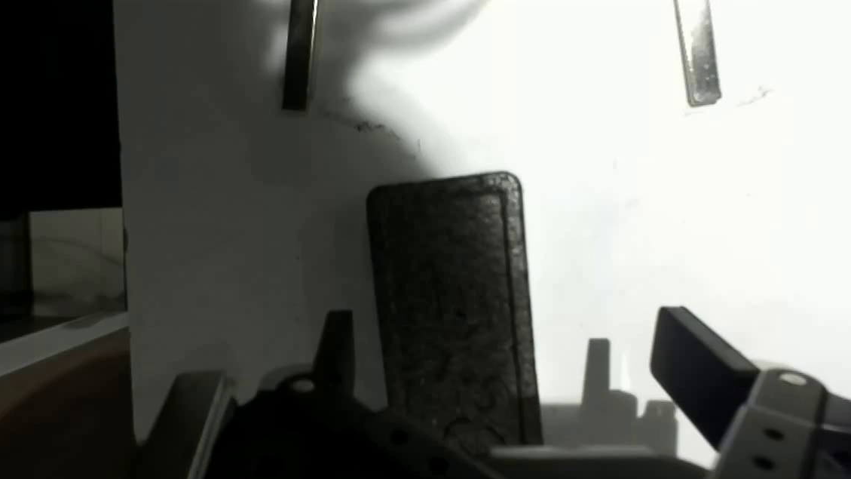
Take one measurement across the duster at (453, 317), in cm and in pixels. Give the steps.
Real size ≈ 5.2 cm
Endpoints: (378, 324), (531, 310)
Size in pixels = √((531 − 378)² + (324 − 310)²) = 154 px
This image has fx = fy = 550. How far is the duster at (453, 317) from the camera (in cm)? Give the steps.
Distance from the camera = focal length × real size ÷ size in pixels = 550 × 5.2 ÷ 154 = 18.6 cm
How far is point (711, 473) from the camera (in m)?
0.08
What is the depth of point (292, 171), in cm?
20.9
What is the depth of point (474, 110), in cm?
19.9
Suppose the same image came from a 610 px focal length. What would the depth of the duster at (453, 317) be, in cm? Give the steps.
Distance from the camera = focal length × real size ÷ size in pixels = 610 × 5.2 ÷ 154 = 20.6 cm
